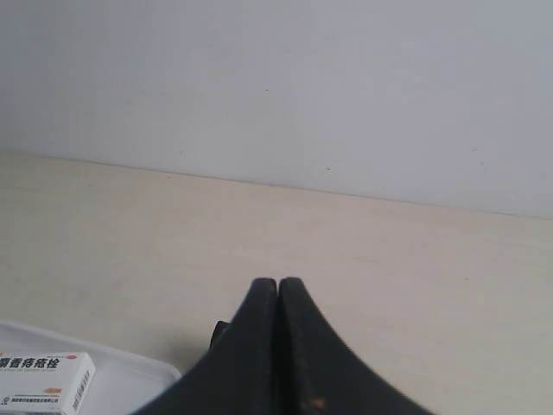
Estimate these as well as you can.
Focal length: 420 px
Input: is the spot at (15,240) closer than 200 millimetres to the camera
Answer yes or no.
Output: No.
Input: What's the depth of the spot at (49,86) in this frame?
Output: 697 millimetres.
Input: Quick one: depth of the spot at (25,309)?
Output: 506 millimetres.
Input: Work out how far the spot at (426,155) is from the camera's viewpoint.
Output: 594 millimetres.
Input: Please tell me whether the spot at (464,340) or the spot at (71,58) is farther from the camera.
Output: The spot at (71,58).
